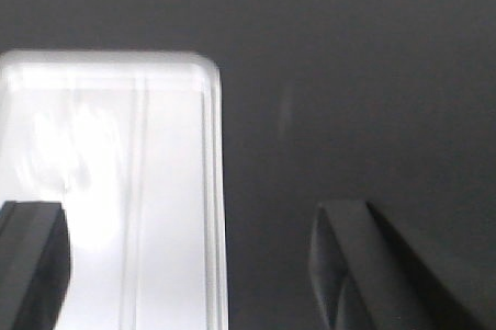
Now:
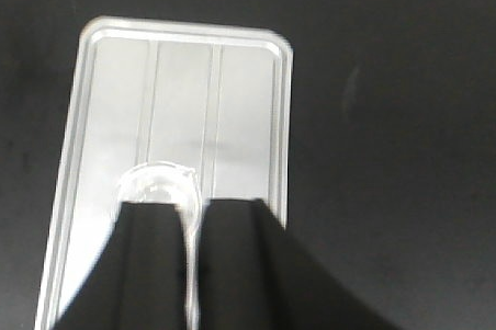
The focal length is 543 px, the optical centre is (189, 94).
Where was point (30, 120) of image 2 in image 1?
out of view
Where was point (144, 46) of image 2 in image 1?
[60, 84]
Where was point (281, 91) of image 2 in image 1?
[211, 121]
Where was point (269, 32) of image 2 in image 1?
[195, 63]
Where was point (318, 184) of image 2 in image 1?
[259, 217]
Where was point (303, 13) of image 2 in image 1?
[230, 44]
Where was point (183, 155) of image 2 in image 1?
[104, 194]
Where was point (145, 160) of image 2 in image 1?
hidden
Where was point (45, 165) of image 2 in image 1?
out of view
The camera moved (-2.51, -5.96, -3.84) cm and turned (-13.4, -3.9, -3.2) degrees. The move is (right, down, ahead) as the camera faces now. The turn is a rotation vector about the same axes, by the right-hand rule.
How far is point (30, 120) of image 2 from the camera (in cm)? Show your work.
In image 1: out of view, so can't triangulate
Estimated depth ~ 37.3 cm
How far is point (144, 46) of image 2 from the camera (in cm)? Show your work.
In image 1: (60, 84)
Lens distortion: small
With the camera's turn undone = (60, 84) rotated by (13.4, 3.9, 3.2) degrees = (99, -51)
Disparity in y = -51 - 46 = -97 px
Pixels from centre = -51 - 94 = -145 px
Depth = (focal length * move down - pixels from centre * move ahead) / disparity = (543 * (-5.96) - (-145) * (-3.84)) / (-97) = (-3236.28 - 556.8) / (-97) = -3793.08 / (-97) = 39.1 cm
